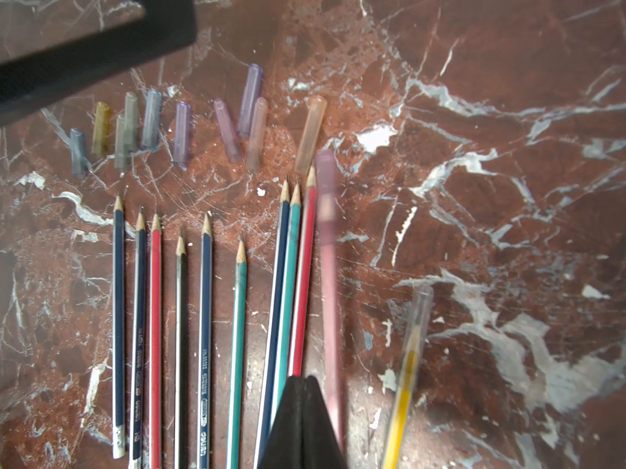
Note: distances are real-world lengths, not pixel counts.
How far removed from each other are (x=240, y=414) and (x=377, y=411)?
82mm

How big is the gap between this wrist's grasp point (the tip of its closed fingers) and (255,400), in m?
0.082

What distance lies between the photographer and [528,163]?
0.436ft

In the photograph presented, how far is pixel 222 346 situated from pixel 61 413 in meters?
0.168

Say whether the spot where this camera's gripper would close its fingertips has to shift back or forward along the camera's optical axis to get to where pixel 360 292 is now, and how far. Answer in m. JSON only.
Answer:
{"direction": "forward", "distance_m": 0.053}

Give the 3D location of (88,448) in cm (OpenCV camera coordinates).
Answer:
(-17.2, 15.4, 19.2)

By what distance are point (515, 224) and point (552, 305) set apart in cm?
3.7

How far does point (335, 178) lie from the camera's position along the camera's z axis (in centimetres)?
16.1

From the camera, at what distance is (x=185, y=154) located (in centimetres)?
19.3

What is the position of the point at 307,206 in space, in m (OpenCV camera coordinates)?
(-0.004, -0.016, 0.162)

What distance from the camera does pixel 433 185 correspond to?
144 mm

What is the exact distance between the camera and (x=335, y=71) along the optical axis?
17.1 centimetres

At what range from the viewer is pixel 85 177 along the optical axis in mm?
234

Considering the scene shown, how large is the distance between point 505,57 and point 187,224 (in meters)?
0.213

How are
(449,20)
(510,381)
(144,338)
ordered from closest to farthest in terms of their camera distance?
(510,381), (449,20), (144,338)

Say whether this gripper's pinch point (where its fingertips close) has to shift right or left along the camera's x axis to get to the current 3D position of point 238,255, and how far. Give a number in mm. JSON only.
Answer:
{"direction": "left", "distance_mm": 44}

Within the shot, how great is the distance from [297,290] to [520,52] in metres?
0.164

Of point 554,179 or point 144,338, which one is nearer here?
point 554,179

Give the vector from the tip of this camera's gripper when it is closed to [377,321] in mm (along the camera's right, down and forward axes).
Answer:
(39, -8, 48)

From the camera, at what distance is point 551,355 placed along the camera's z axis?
0.396 ft

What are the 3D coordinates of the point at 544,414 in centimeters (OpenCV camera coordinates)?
(10.0, 7.3, 11.8)

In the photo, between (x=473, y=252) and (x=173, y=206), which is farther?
(x=173, y=206)

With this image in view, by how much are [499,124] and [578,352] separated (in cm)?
10.3

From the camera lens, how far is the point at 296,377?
90 mm

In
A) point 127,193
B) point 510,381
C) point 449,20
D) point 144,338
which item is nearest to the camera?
point 510,381

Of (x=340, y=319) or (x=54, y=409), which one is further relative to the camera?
(x=54, y=409)

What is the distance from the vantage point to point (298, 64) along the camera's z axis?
18.0 centimetres
